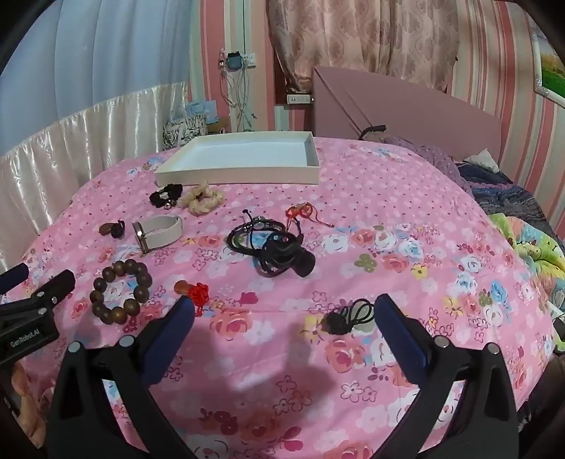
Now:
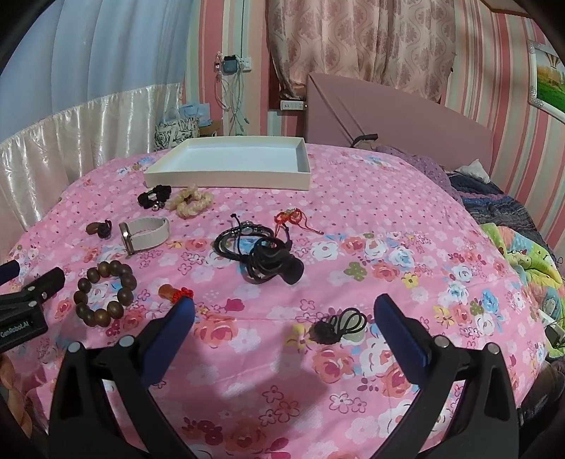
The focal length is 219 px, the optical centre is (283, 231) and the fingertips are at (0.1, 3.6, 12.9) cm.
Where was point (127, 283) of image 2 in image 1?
[142, 280]
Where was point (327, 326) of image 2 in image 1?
[338, 317]
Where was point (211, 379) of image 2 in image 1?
[227, 370]
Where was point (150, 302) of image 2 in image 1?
[166, 298]
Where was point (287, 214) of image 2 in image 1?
[298, 208]
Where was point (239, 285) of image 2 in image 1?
[253, 279]
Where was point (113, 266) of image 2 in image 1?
[128, 264]
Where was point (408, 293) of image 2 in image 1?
[418, 284]
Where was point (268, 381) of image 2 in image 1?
[282, 371]
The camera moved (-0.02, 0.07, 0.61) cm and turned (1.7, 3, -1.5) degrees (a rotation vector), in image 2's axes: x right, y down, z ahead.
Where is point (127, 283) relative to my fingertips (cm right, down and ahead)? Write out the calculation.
Match in image 1: (142, 280)
Lens distortion: too large to triangulate
Depth ~ 18.9 cm
Right of the camera ~ -17.0 cm
Down from the camera ~ 5.6 cm
From the fingertips = (right, down, depth) - fingertips = (-17.0, 5.6, 18.9) - (0.1, 3.6, 12.9) = (-17.1, 2.0, 6.0) cm
Would closing now pinch that exact spot? no
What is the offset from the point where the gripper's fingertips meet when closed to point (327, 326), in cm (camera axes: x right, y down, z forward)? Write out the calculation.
Match in image 1: (338, 317)
Lens distortion: small
With the camera's turn undone = (338, 317) rotated by (-1.7, -3, 1.5) degrees = (324, 325)
Disparity in x = 324 - 327 = -3 px, too small to triangulate
Depth ~ 17.5 cm
Right of the camera ~ 3.8 cm
Down from the camera ~ 8.3 cm
From the fingertips = (right, down, depth) - fingertips = (3.8, 8.3, 17.5) - (0.1, 3.6, 12.9) = (3.7, 4.7, 4.6) cm
Would closing now pinch that exact spot? no
